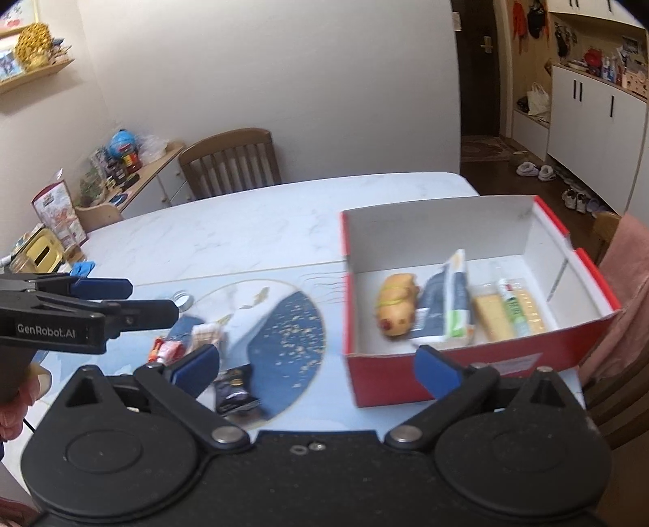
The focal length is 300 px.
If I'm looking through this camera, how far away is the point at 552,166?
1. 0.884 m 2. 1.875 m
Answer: 2. 1.875 m
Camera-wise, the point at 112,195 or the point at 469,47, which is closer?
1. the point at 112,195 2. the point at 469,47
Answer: 1. the point at 112,195
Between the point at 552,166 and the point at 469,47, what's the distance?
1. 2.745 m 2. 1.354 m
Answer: 2. 1.354 m
